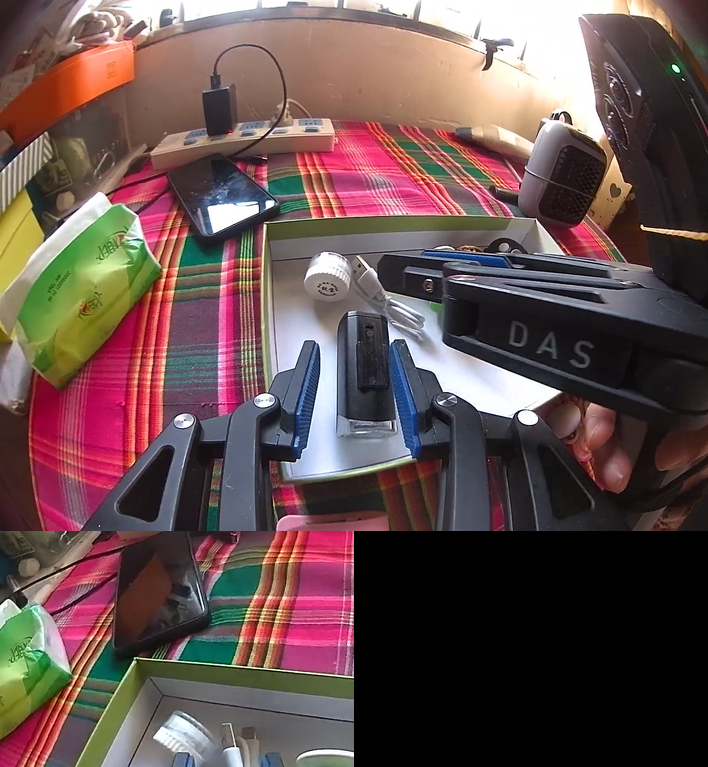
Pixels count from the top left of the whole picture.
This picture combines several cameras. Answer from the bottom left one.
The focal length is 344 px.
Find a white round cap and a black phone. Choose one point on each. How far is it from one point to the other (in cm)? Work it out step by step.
White round cap: pixel (185, 738), depth ≈ 15.1 cm
Black phone: pixel (160, 593), depth ≈ 25.7 cm
Gap in the image plane ≈ 9.7 cm
Depth gap = 25.7 - 15.1 = 10.6 cm
Distance = √(gap in the image plane² + depth gap²) = √(9.7² + 10.6²) = 14.4 cm
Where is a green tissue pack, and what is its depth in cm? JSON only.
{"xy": [4, 677], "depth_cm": 21.6}
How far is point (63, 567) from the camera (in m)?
0.395
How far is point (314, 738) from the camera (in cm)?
15.7
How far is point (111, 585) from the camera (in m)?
0.315
